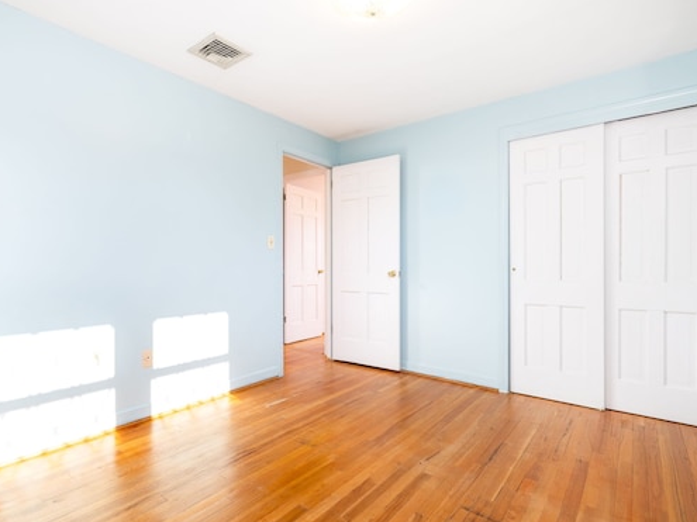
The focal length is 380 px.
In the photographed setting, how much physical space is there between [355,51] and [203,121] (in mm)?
1328

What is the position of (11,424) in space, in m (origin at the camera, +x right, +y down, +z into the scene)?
(-1.91, 0.93, 1.96)

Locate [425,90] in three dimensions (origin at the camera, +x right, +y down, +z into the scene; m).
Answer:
(0.63, -1.42, 3.27)

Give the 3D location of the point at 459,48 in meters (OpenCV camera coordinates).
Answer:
(0.73, -1.42, 2.65)

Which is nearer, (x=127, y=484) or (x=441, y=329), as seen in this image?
(x=127, y=484)

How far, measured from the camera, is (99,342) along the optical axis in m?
2.34

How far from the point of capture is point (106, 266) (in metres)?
2.39

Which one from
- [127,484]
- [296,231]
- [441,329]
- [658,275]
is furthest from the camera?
[296,231]

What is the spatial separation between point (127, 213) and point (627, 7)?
3.29m

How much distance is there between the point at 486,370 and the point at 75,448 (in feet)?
10.5

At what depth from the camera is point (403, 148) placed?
13.3ft

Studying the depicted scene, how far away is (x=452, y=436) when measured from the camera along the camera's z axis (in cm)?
248

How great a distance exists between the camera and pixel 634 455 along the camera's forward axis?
2315 mm

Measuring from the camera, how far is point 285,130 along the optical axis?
3807mm

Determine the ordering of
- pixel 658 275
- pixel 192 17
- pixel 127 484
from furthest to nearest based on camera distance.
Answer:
pixel 658 275
pixel 192 17
pixel 127 484

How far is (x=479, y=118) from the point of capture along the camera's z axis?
3595mm

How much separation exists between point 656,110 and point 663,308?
1.41 meters

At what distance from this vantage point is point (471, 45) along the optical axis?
262 cm

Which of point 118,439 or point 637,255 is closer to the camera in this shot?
point 118,439

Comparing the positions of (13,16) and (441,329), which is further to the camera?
(441,329)

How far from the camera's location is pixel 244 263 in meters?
3.36

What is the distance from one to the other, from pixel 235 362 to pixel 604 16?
3.52 meters

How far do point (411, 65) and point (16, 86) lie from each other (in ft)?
8.25
